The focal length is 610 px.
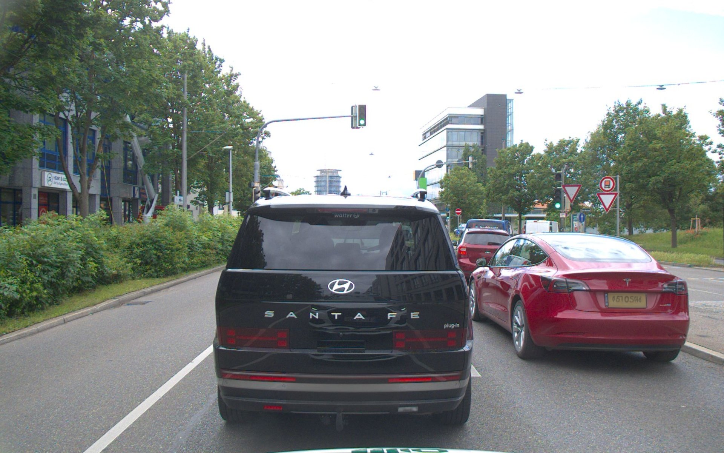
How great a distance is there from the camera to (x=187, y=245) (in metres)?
17.4

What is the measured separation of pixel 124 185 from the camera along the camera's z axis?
136 feet

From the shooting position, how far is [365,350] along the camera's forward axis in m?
3.77

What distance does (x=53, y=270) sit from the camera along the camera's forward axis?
35.1ft

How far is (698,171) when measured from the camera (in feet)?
139

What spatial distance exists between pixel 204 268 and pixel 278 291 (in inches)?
664

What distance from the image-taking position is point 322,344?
3748 millimetres

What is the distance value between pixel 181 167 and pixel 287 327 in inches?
1588

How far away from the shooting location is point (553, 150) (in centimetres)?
5847

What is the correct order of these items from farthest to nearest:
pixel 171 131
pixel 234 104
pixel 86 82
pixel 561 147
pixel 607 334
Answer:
pixel 561 147
pixel 234 104
pixel 171 131
pixel 86 82
pixel 607 334

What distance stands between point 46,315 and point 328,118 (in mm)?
18016

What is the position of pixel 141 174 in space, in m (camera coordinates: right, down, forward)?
(-16.68, -3.41, 44.93)

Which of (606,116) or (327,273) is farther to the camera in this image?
(606,116)

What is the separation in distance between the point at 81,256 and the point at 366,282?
30.7 feet

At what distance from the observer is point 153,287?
581 inches

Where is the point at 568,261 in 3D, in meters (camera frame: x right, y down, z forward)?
(2.18, 0.40, 6.61)

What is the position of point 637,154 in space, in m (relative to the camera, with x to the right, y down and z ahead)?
(19.22, -4.64, 43.41)

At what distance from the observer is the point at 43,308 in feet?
35.4

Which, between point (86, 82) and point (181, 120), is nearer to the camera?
point (86, 82)

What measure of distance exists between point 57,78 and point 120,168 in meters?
20.8

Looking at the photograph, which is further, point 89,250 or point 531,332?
point 89,250

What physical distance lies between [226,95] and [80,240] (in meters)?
36.9

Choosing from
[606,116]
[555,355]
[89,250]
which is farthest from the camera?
[606,116]
